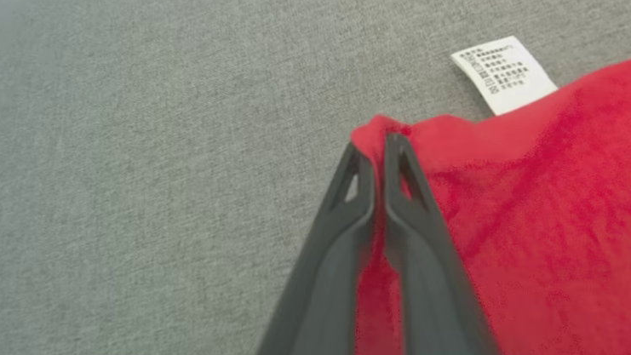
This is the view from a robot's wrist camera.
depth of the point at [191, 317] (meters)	0.152
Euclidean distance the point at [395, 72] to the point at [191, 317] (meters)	0.112
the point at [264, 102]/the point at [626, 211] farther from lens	point at [264, 102]
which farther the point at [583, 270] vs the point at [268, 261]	point at [268, 261]
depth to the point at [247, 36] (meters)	0.186
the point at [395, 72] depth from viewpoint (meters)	0.151
